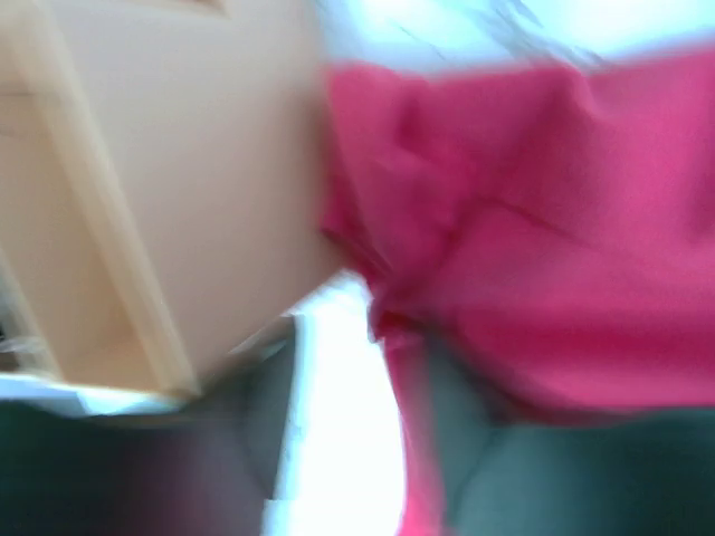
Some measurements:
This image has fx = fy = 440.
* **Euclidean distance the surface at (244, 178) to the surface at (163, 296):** 36 mm
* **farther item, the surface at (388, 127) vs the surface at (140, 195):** the surface at (388, 127)
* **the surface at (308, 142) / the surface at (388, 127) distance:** 25 mm
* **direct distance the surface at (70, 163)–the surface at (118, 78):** 63 mm
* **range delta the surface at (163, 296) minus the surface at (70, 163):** -43 mm
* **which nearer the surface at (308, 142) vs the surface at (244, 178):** the surface at (244, 178)
